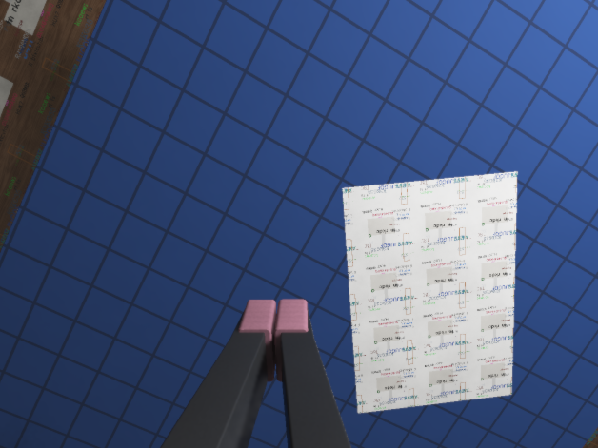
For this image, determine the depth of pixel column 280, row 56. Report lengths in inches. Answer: 12 in.
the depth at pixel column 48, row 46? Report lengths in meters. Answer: 0.91 m.
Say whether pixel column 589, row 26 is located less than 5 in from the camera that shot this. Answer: No.
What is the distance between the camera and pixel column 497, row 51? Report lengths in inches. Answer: 12 in.
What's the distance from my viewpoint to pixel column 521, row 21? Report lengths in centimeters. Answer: 31 cm.
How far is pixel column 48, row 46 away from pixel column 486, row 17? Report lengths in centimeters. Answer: 124 cm.
